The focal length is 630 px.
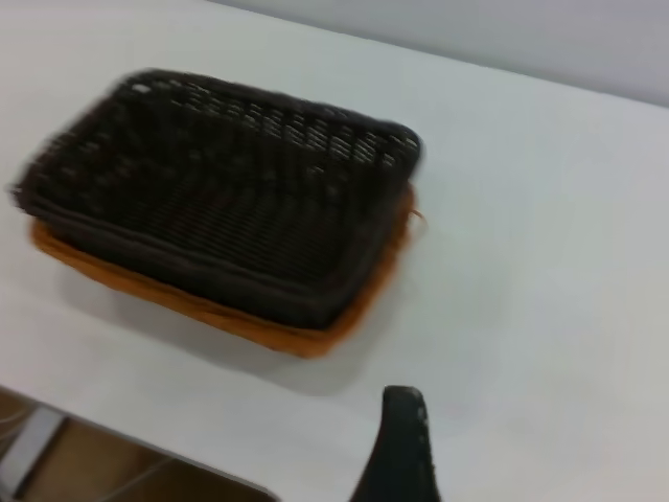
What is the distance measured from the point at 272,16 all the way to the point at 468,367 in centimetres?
60.8

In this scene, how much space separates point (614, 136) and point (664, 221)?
0.409ft

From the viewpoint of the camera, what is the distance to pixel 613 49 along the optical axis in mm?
760

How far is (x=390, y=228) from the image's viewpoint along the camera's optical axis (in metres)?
0.510

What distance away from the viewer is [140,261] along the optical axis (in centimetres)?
50.6

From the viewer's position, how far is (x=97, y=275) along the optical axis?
545 mm

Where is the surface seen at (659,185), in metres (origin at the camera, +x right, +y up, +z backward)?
(0.351, 0.076, -0.684)

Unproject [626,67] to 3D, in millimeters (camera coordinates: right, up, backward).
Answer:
(357, 227, -770)

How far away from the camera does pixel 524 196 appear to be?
26.61 inches

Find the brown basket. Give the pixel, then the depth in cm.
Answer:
(235, 274), 45.3 cm

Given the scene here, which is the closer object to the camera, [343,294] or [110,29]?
[343,294]

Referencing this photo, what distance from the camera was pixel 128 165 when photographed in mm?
637

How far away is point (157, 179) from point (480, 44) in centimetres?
45.4

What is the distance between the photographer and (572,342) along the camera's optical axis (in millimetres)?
574

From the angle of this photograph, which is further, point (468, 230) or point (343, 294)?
point (468, 230)

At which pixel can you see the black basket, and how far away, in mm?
(220,200), 641 mm

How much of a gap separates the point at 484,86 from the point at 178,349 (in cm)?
48.6

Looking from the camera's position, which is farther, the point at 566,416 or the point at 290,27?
the point at 290,27

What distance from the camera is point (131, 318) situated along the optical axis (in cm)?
59.2
